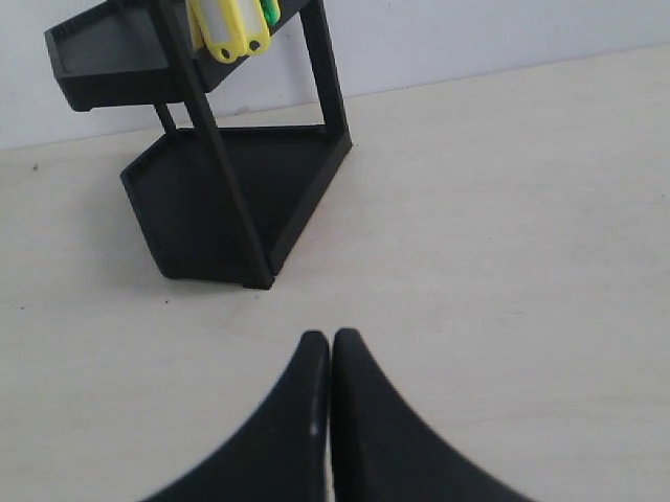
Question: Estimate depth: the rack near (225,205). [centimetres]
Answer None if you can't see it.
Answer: 37.6 centimeters.

